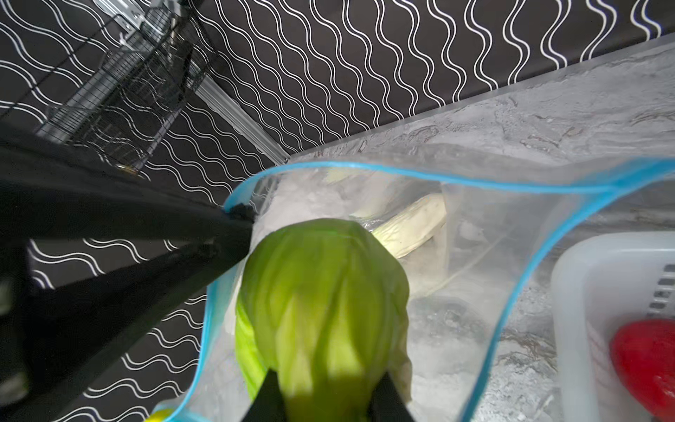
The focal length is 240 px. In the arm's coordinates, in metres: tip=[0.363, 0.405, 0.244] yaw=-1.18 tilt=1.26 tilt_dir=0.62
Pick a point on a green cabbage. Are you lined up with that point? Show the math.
Green cabbage: at (322, 317)
Where the gripper would land if it went straight down: (322, 339)
Error right in the picture: about 0.020 m
Error up in the picture: about -0.003 m
Picture right, in the arm's axes = (cos(yaw), sin(yaw)) = (cos(-1.18), sin(-1.18)) = (0.381, -0.925)
Picture up, in the arm's axes = (-sin(yaw), cos(yaw)) = (0.925, 0.381)
Move = error right * picture right + error up * picture up = 0.020 * (0.381, -0.925) + (-0.003) * (0.925, 0.381) = (0.005, -0.020) m
Goal = tip + move = (0.363, 0.405) + (0.005, -0.020) = (0.368, 0.385) m
Length of the move = sqrt(0.005^2 + (-0.020)^2) = 0.021 m
Lined up (within 0.02 m)? 0.021 >= 0.02, so no
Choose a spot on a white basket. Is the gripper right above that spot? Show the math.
White basket: at (601, 302)
Where the gripper would land if it went straight down: (322, 339)
Error right in the picture: about 0.117 m
Error up in the picture: about 0.031 m
Picture right, in the arm's axes = (cos(yaw), sin(yaw)) = (cos(-1.18), sin(-1.18)) = (0.381, -0.925)
Picture up, in the arm's axes = (-sin(yaw), cos(yaw)) = (0.925, 0.381)
Move = error right * picture right + error up * picture up = 0.117 * (0.381, -0.925) + 0.031 * (0.925, 0.381) = (0.073, -0.096) m
Goal = tip + move = (0.363, 0.405) + (0.073, -0.096) = (0.436, 0.309) m
Length of the move = sqrt(0.073^2 + (-0.096)^2) = 0.121 m
Lined up (within 0.02 m)? 0.121 >= 0.02, so no
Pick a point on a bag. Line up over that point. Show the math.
Bag: at (472, 249)
Where the gripper would land if it went straight down: (322, 339)
Error right in the picture: about 0.060 m
Error up in the picture: about 0.125 m
Picture right, in the arm's axes = (cos(yaw), sin(yaw)) = (cos(-1.18), sin(-1.18)) = (0.381, -0.925)
Picture up, in the arm's axes = (-sin(yaw), cos(yaw)) = (0.925, 0.381)
Move = error right * picture right + error up * picture up = 0.060 * (0.381, -0.925) + 0.125 * (0.925, 0.381) = (0.138, -0.008) m
Goal = tip + move = (0.363, 0.405) + (0.138, -0.008) = (0.501, 0.397) m
Length of the move = sqrt(0.138^2 + (-0.008)^2) = 0.138 m
Lined up already (within 0.02 m)? 0.138 >= 0.02, so no
